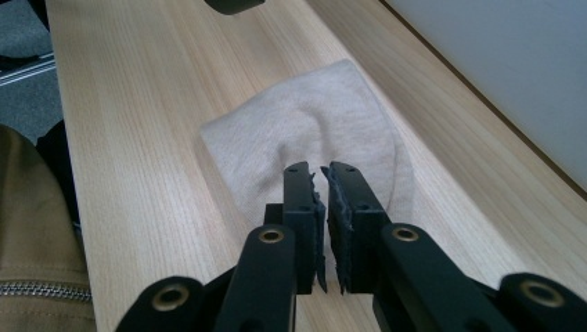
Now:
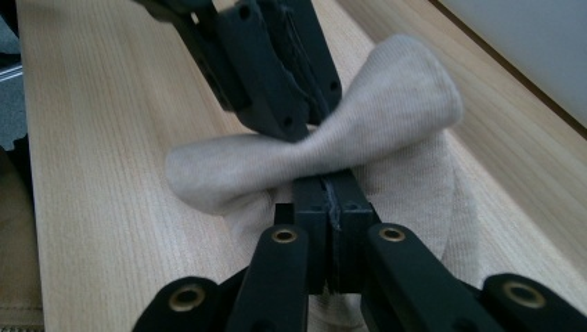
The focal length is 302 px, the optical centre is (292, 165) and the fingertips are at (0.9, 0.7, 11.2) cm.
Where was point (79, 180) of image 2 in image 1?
[109, 164]
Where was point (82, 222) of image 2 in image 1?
[113, 198]
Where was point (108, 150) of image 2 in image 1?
[132, 140]
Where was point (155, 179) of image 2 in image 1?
[171, 164]
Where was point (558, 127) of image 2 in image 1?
[495, 124]
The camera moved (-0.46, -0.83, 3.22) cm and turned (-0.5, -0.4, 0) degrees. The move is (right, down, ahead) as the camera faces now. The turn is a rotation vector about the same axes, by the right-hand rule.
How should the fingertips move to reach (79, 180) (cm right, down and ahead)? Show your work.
Match in image 1: (109, 164)
Lens distortion: small
Corrected for the turn = (109, 164) rotated by (0.5, 0.4, 0) degrees = (112, 161)
Shift in x = 112 - 79 = 33 px
Pixels from centre = 112 - 292 = -180 px
Depth = (focal length · move right - pixels from centre · move ahead) / shift = (302 · (-0.46) - (-180) · 3.22) / 33 = (-138.92 - (-579.6)) / 33 = 440.68 / 33 = 13.4 cm
Right of the camera ≈ -9.6 cm
Down from the camera ≈ 0.7 cm
From the fingertips = (right, down, depth) - fingertips = (-9.6, 0.7, 13.4) - (0.9, 0.7, 11.2) = (-10.5, 0.0, 2.2) cm
Between the fingers? no
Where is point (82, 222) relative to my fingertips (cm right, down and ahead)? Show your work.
Match in image 1: (113, 198)
Lens distortion: small
Corrected for the turn = (113, 198) rotated by (0.5, 0.4, 0) degrees = (116, 195)
Shift in x = 116 - 82 = 34 px
Pixels from centre = 116 - 292 = -176 px
Depth = (focal length · move right - pixels from centre · move ahead) / shift = (302 · (-0.46) - (-176) · 3.22) / 34 = (-138.92 - (-566.72)) / 34 = 427.8 / 34 = 12.6 cm
Right of the camera = (x - centre x) · depth / focal length = (82 - 292) · 12.6 / 302 = -8.8 cm
Down from the camera = (y - centre y) · depth / focal length = (222 - 165) · 12.6 / 302 = 2.4 cm
From the fingertips = (right, down, depth) - fingertips = (-8.8, 2.4, 12.6) - (0.9, 0.7, 11.2) = (-9.7, 1.7, 1.4) cm
Between the fingers? no
